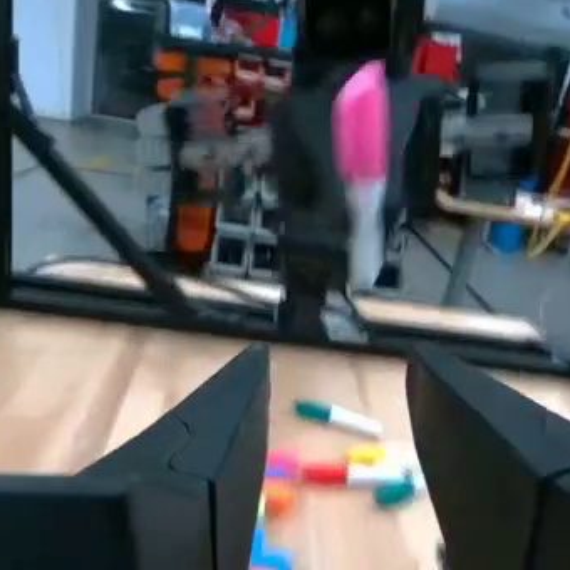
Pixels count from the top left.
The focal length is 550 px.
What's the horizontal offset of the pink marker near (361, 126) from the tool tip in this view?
Right by 1.4 centimeters
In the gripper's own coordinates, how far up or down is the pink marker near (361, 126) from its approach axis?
Up by 3.9 centimeters
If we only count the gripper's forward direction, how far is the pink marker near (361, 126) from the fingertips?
7.8 centimeters
